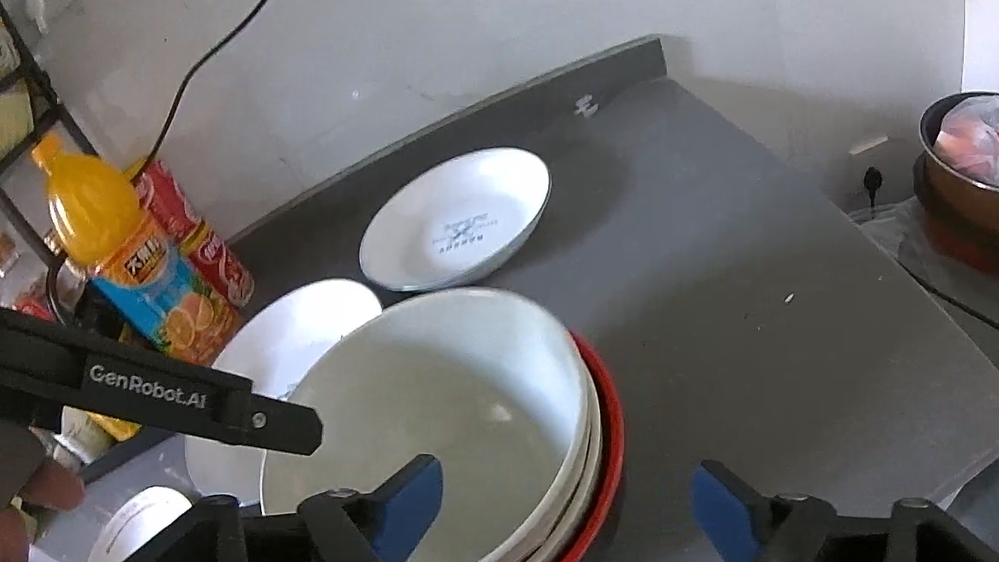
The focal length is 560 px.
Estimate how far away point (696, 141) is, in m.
0.474
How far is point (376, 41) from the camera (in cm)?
47.3
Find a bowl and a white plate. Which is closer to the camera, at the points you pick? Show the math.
Bowl: pixel (476, 380), depth ~ 27.2 cm
White plate: pixel (452, 227), depth ~ 48.5 cm
Compare the depths: 27.2 < 48.5
Answer: bowl
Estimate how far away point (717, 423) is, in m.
0.296
